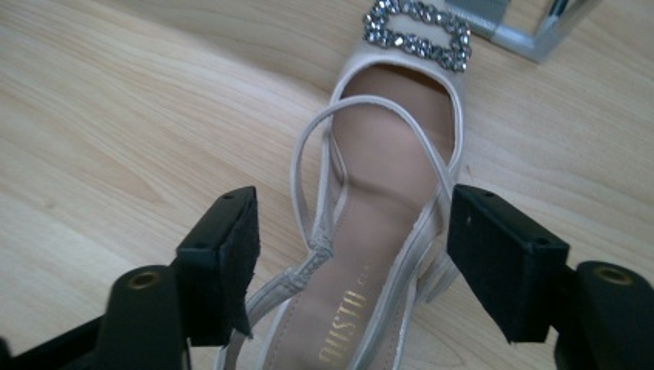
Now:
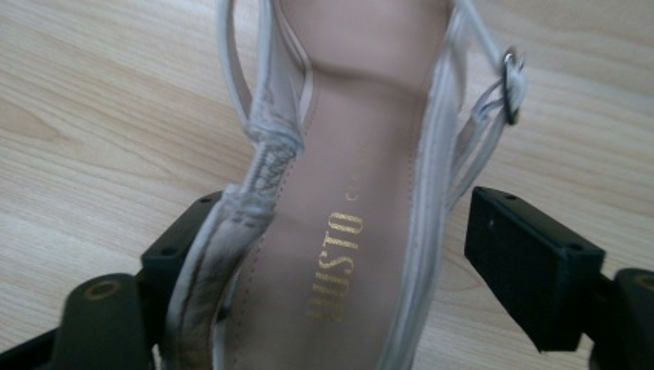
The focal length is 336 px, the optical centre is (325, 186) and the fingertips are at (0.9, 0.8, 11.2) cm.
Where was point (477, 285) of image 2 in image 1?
[461, 364]
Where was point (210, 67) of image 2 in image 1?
[274, 163]
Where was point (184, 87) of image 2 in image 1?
[253, 176]
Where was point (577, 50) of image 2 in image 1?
[555, 184]
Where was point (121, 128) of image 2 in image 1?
[203, 200]
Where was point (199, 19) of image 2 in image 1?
[271, 128]
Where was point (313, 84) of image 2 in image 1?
[348, 193]
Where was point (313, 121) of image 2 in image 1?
[344, 221]
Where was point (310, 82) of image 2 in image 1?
[345, 192]
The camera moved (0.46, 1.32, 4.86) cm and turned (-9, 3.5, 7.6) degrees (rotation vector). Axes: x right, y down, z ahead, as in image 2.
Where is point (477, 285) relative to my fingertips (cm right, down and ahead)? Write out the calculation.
In image 1: (461, 364)
Lens distortion: small
Without the rotation = (461, 364) rotated by (9, -3.5, -7.6) degrees = (447, 282)
Shift in x = 447 - 477 = -30 px
Pixels from centre = 447 - 325 = 122 px
Depth = (focal length * move right - pixels from centre * move ahead) / shift = (336 * 0.46 - 122 * 4.86) / (-30) = (154.56 - 592.92) / (-30) = -438.36 / (-30) = 14.6 cm
Right of the camera = (x - centre x) * depth / focal length = (477 - 325) * 14.6 / 336 = 6.6 cm
Down from the camera = (y - centre y) * depth / focal length = (285 - 186) * 14.6 / 336 = 4.3 cm
From the fingertips = (right, down, depth) - fingertips = (6.6, 4.3, 14.6) - (0.9, 0.8, 11.2) = (5.7, 3.5, 3.4) cm
If I closed now, would that point be between the fingertips? no
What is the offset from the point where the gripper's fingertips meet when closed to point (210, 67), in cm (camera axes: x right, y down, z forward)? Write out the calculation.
In image 1: (274, 163)
Lens distortion: small
Without the rotation = (274, 163) rotated by (9, -3.5, -7.6) degrees = (245, 117)
Shift in y = 117 - 67 = 50 px
Pixels from centre = 117 - 186 = -69 px
Depth = (focal length * move down - pixels from centre * move ahead) / shift = (336 * 1.32 - (-69) * 4.86) / 50 = (443.52 - (-335.34)) / 50 = 778.86 / 50 = 15.6 cm
Right of the camera = (x - centre x) * depth / focal length = (210 - 325) * 15.6 / 336 = -5.3 cm
Down from the camera = (y - centre y) * depth / focal length = (67 - 186) * 15.6 / 336 = -5.5 cm
From the fingertips = (right, down, depth) - fingertips = (-5.3, -5.5, 15.6) - (0.9, 0.8, 11.2) = (-6.2, -6.3, 4.4) cm
If I closed now, would that point be between the fingertips? no
